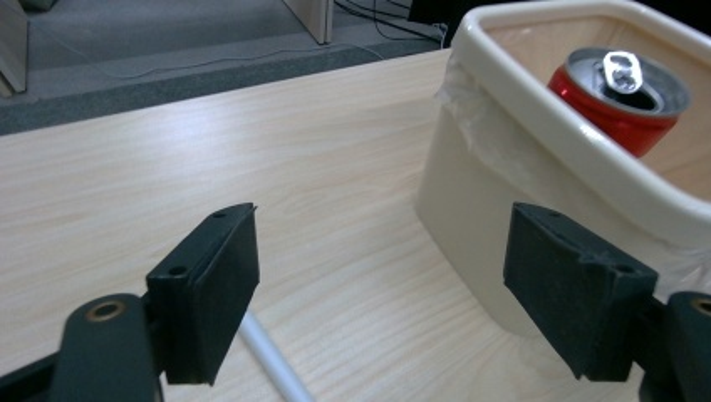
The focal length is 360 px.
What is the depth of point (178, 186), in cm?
29.1
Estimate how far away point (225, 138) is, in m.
0.33
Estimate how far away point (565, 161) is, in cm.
15.3
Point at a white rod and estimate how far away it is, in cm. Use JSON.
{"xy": [280, 372], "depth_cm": 21.2}
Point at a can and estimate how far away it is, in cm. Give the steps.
Position in the image: (626, 92)
Opposite edges: (574, 52), (670, 128)
Size in the image = √((670 - 574)² + (128 - 52)²) = 122 px
Actual size ≈ 5.4 cm
Distance = focal length × actual size / size in the image = 360 × 5.4 / 122 = 15.9 cm
